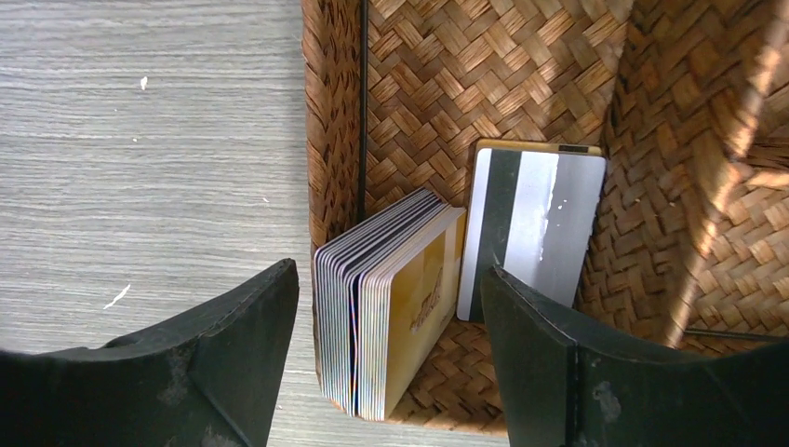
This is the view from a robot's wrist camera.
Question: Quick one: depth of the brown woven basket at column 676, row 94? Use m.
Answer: 0.124 m

